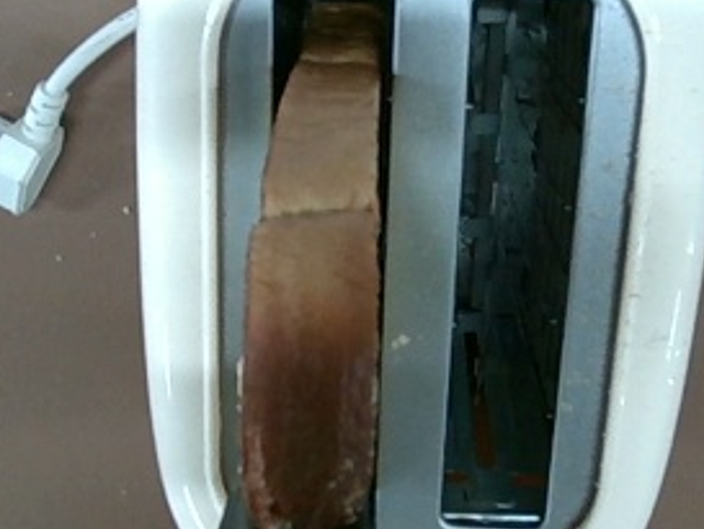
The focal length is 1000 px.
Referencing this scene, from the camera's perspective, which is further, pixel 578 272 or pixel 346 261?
pixel 578 272

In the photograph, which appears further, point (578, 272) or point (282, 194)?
point (578, 272)

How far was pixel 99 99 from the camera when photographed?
0.372 metres

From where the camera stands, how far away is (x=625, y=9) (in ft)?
0.655

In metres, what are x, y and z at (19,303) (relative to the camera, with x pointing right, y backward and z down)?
(-0.134, -0.407, 0.015)

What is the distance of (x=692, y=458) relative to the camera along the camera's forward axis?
417 millimetres

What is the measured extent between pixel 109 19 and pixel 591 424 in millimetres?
231

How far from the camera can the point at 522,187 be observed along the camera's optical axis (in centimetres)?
23.1

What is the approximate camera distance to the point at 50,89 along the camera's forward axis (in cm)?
35.2

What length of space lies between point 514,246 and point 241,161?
6.8cm

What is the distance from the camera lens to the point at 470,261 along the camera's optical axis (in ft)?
0.769

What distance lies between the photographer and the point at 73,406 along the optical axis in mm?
423

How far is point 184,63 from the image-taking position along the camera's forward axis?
0.206m

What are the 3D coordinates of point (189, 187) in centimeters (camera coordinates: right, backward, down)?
(-3.5, -21.5, -1.7)

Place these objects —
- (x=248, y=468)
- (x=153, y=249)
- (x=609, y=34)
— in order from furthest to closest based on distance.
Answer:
(x=153, y=249), (x=609, y=34), (x=248, y=468)

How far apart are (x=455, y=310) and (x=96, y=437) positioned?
0.780ft

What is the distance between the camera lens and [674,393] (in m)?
0.232

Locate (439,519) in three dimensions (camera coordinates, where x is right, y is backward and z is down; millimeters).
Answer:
(21, -248, 61)

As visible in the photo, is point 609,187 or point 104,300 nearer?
point 609,187

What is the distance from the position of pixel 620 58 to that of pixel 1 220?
27.3 centimetres

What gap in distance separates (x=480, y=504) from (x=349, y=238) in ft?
0.385

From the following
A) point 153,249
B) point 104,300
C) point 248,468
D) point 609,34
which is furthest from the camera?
point 104,300

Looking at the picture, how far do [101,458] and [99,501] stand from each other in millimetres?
22
